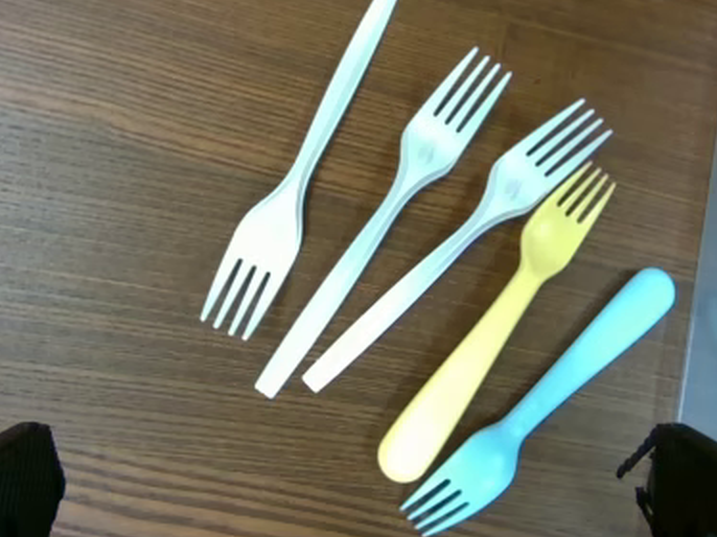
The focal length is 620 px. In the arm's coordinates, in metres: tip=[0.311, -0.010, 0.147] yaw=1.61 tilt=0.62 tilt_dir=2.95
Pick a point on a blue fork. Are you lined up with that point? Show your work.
Blue fork: pixel (474, 474)
Spot straight below the gripper: (286, 374)
Error right in the image ≈ 0.075 m
Error up in the image ≈ -0.038 m
Image right, in the arm's axes = (cos(yaw), sin(yaw)) = (cos(1.61), sin(1.61)) = (-0.039, 0.999)
Image up, in the arm's axes = (-sin(yaw), cos(yaw)) = (-0.999, -0.039)
Move = error right × image right + error up × image up = 0.075 × (-0.039, 0.999) + (-0.038) × (-0.999, -0.039) = (0.035, 0.076) m
New position = tip + move = (0.311, -0.010) + (0.035, 0.076) = (0.346, 0.066) m
Distance to move = √(0.035² + 0.076²) = 0.084 m
Lined up (within 0.02 m)? 0.084 ≥ 0.02, so no
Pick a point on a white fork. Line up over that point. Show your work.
White fork: pixel (439, 133)
Spot straight below the gripper: (286, 374)
Error right in the image ≈ 0.063 m
Error up in the image ≈ 0.105 m
Image right, in the arm's axes = (cos(yaw), sin(yaw)) = (cos(1.61), sin(1.61)) = (-0.039, 0.999)
Image up, in the arm's axes = (-sin(yaw), cos(yaw)) = (-0.999, -0.039)
Move = error right × image right + error up × image up = 0.063 × (-0.039, 0.999) + 0.105 × (-0.999, -0.039) = (-0.107, 0.059) m
New position = tip + move = (0.311, -0.010) + (-0.107, 0.059) = (0.204, 0.049) m
Distance to move = √((-0.107)² + 0.059²) = 0.122 m
Lined up before the move (within 0.02 m)? 0.122 ≥ 0.02, so no
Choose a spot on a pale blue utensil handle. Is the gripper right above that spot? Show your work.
Pale blue utensil handle: pixel (639, 305)
Spot straight below the gripper: (286, 374)
Error right in the image ≈ 0.154 m
Error up in the image ≈ 0.031 m
Image right, in the arm's axes = (cos(yaw), sin(yaw)) = (cos(1.61), sin(1.61)) = (-0.039, 0.999)
Image up, in the arm's axes = (-sin(yaw), cos(yaw)) = (-0.999, -0.039)
Move = error right × image right + error up × image up = 0.154 × (-0.039, 0.999) + 0.031 × (-0.999, -0.039) = (-0.037, 0.153) m
New position = tip + move = (0.311, -0.010) + (-0.037, 0.153) = (0.274, 0.143) m
Distance to move = √((-0.037)² + 0.153²) = 0.157 m
Lined up (within 0.02 m)? 0.157 ≥ 0.02, so no
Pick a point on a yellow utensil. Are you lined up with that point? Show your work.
Yellow utensil: pixel (562, 219)
Spot straight below the gripper: (286, 374)
Error right in the image ≈ 0.120 m
Error up in the image ≈ 0.068 m
Image right, in the arm's axes = (cos(yaw), sin(yaw)) = (cos(1.61), sin(1.61)) = (-0.039, 0.999)
Image up, in the arm's axes = (-sin(yaw), cos(yaw)) = (-0.999, -0.039)
Move = error right × image right + error up × image up = 0.120 × (-0.039, 0.999) + 0.068 × (-0.999, -0.039) = (-0.073, 0.117) m
New position = tip + move = (0.311, -0.010) + (-0.073, 0.117) = (0.238, 0.107) m
Distance to move = √((-0.073)² + 0.117²) = 0.138 m
Lined up (within 0.02 m)? 0.138 ≥ 0.02, so no
